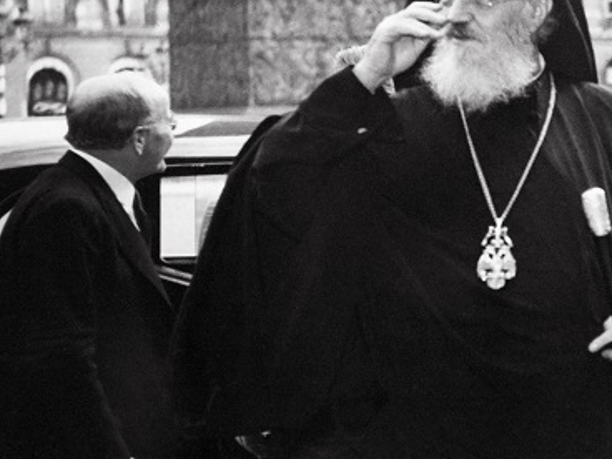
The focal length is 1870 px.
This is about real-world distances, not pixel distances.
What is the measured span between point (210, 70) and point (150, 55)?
138ft

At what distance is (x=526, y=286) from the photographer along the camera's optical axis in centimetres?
420

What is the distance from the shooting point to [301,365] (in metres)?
4.44

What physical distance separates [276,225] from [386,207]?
0.27 m

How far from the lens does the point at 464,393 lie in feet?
13.7

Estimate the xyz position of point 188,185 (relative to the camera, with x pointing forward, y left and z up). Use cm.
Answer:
(638, 39, 15)

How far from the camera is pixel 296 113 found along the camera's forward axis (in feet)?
14.6

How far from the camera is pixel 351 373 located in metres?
4.42

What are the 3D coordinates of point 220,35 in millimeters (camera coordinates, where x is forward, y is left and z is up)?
(11917, 540, 1225)

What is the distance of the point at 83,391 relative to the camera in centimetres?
477

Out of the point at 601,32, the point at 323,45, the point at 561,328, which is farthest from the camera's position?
the point at 601,32

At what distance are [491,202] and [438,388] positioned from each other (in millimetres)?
448

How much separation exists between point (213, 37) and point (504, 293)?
8008 millimetres

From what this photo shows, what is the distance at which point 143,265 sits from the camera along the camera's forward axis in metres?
4.95

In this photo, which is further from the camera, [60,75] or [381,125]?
[60,75]

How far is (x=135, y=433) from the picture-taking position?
4922 mm

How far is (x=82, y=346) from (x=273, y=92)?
277 inches

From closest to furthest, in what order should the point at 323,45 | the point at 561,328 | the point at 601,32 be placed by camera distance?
the point at 561,328 → the point at 323,45 → the point at 601,32

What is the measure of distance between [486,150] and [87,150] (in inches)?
47.2

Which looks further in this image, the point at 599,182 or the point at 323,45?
the point at 323,45

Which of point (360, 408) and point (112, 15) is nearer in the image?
point (360, 408)

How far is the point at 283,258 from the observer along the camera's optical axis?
4.44m

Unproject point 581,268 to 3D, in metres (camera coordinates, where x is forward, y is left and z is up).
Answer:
(4.24, -0.63, -0.09)
